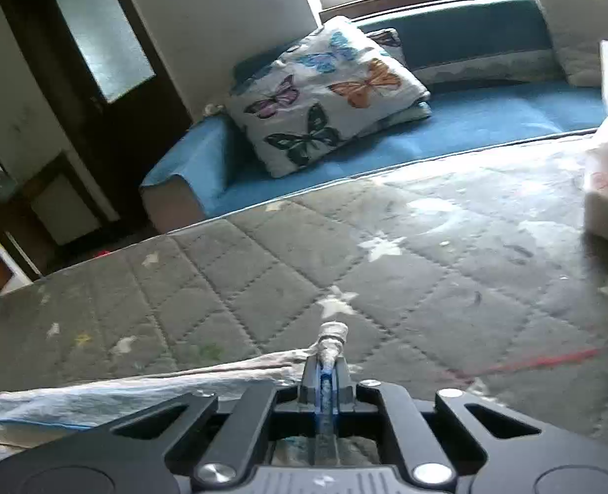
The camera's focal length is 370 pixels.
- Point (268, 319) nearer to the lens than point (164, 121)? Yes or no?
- Yes
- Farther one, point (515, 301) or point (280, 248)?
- Point (280, 248)
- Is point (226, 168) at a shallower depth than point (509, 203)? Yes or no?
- No
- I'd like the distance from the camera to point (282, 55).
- 132.1 cm
